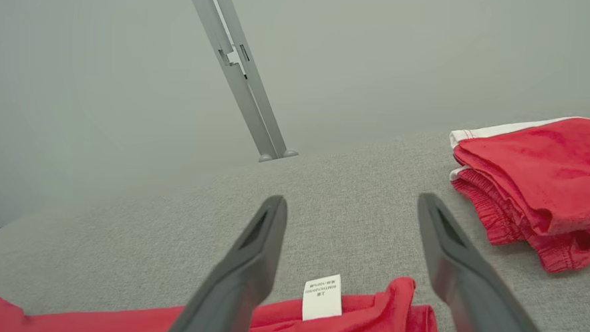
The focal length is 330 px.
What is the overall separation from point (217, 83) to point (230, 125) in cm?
10.7

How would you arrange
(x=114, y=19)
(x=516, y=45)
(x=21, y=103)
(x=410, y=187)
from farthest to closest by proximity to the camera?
(x=21, y=103) → (x=114, y=19) → (x=516, y=45) → (x=410, y=187)

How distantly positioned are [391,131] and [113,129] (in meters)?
0.725

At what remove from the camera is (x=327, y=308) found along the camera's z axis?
21.1cm

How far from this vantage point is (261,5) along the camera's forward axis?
27.58 inches

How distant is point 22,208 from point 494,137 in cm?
136.9

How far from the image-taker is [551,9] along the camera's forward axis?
57.7 centimetres

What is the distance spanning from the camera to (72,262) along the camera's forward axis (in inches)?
16.51

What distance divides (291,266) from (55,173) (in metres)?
1.032

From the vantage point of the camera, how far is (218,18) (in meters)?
0.734

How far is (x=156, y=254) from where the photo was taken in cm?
37.3

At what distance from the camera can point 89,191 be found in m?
1.052

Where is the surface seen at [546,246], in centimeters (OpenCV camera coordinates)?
(16.6, 5.3, 19.4)

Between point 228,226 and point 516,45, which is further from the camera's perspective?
point 516,45

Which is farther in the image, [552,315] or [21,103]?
[21,103]

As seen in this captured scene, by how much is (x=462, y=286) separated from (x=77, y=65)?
3.283ft

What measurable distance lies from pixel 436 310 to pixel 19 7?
1037mm

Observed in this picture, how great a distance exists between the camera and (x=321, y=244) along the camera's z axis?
0.300 meters

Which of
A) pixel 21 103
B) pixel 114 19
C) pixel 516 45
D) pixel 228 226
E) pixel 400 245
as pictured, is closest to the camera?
pixel 400 245

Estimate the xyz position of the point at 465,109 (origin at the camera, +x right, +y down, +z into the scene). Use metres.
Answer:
(0.387, -0.129, 0.709)

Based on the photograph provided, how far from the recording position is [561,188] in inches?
7.93

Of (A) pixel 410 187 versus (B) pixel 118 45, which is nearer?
(A) pixel 410 187

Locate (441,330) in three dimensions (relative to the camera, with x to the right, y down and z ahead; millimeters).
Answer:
(94, 107, 198)
